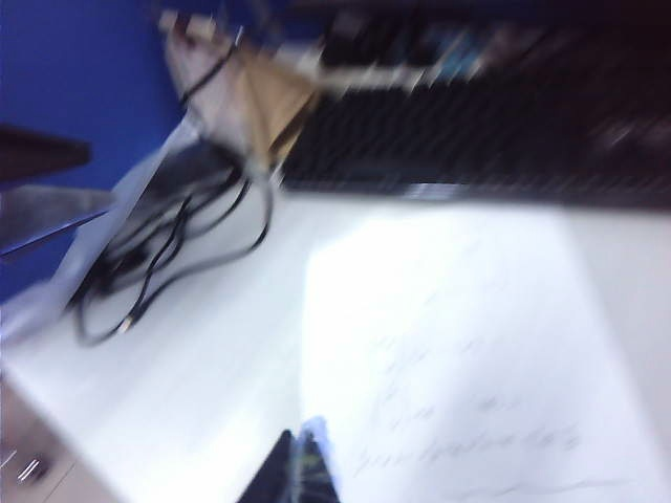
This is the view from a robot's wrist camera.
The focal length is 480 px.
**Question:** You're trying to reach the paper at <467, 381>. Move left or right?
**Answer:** right

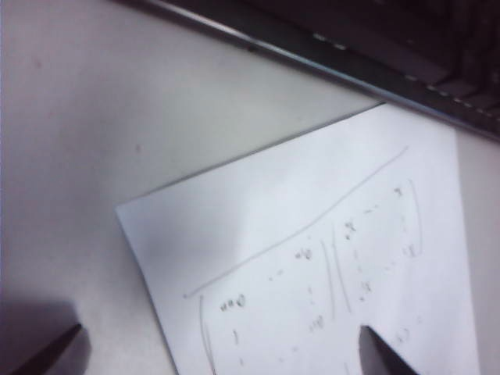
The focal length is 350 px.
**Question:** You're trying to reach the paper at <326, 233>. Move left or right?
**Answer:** right

